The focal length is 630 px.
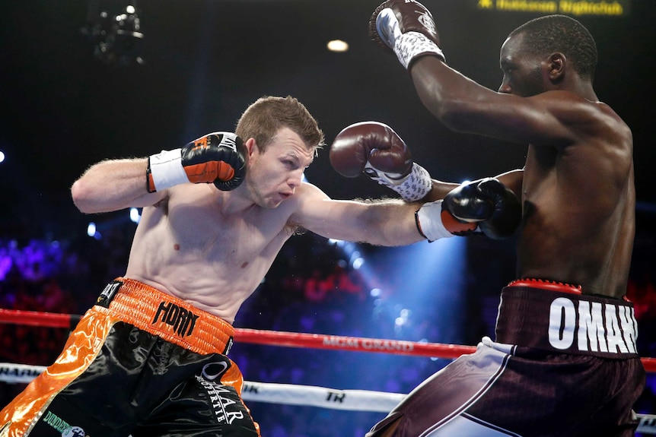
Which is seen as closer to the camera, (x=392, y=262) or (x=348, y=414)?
(x=348, y=414)

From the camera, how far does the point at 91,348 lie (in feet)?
5.90

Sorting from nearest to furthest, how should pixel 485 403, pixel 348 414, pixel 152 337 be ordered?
pixel 485 403 < pixel 152 337 < pixel 348 414

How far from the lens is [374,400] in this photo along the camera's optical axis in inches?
99.5

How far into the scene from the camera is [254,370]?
5.87 meters

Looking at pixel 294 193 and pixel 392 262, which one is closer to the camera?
pixel 294 193

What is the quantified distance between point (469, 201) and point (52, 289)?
599 cm

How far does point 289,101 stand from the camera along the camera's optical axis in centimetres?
212

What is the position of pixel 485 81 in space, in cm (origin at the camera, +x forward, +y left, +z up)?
(686, -171, 149)

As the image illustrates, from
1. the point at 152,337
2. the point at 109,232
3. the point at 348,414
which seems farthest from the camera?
the point at 109,232

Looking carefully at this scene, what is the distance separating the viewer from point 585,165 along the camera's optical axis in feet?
4.89

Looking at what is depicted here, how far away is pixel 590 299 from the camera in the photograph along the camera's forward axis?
148cm

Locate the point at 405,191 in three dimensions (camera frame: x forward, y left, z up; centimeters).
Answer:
(201, -25, 8)

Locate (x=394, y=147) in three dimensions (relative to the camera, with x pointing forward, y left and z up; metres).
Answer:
(1.92, -0.20, 0.22)

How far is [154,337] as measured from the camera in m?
1.84

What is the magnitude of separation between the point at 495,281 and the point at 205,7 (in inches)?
180

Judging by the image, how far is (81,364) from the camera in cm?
176

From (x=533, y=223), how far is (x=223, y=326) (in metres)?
0.98

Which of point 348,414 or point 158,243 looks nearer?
point 158,243

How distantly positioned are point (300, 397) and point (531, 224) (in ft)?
4.51

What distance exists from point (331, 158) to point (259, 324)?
4834 millimetres

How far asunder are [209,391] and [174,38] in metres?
5.74

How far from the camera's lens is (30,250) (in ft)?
24.0
